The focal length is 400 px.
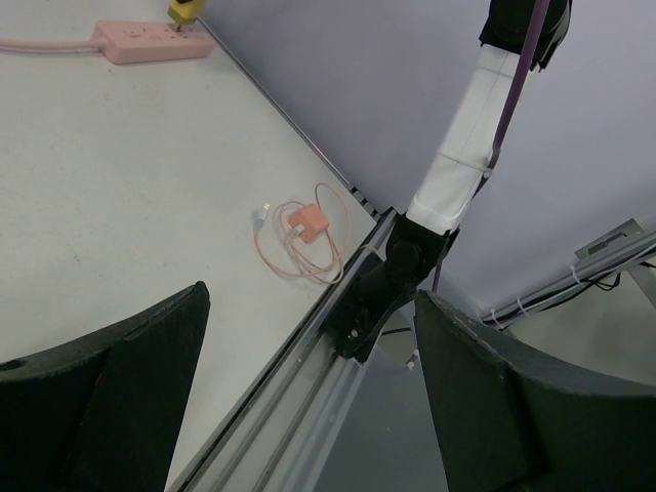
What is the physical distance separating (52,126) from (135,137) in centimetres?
8.2

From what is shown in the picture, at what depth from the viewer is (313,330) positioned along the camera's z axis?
18.30 inches

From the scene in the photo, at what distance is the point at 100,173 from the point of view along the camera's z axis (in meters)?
0.389

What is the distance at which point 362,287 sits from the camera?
0.516 meters

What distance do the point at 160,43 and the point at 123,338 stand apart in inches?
21.85

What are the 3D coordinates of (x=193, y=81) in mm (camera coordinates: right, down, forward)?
(-195, -245, 584)

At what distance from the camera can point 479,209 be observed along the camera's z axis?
737mm

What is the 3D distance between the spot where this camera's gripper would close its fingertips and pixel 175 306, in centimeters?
5.0

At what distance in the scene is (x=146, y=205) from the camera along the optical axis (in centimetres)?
40.5

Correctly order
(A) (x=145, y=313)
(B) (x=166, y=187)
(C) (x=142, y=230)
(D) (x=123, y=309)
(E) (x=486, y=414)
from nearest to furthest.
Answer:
1. (E) (x=486, y=414)
2. (A) (x=145, y=313)
3. (D) (x=123, y=309)
4. (C) (x=142, y=230)
5. (B) (x=166, y=187)

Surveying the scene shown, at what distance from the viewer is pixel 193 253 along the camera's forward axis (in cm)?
41.1

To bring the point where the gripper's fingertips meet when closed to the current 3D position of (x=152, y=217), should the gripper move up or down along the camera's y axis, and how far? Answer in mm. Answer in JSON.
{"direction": "up", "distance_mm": 49}

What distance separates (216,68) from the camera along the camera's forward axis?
2.132 feet

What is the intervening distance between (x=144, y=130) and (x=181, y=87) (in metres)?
0.131

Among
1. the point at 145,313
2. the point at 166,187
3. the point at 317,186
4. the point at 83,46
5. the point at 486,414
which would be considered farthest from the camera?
the point at 317,186

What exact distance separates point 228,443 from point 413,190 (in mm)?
572

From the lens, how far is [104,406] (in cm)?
8.1

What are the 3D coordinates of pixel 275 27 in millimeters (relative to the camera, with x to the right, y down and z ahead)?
(-94, -407, 732)

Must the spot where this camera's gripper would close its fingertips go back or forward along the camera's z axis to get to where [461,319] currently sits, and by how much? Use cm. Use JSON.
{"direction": "back", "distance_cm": 4.1}

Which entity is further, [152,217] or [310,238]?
[310,238]

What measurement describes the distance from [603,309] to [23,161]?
38.35 inches

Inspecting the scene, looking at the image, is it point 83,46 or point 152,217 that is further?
point 83,46

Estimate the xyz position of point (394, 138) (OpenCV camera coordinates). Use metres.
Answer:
(0.124, -0.202, 0.739)

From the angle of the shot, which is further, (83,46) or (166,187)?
(83,46)

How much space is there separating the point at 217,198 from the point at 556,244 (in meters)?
0.590

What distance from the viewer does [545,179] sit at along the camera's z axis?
2.208 ft

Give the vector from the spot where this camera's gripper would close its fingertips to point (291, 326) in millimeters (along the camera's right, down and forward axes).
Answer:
(-33, 69, 298)
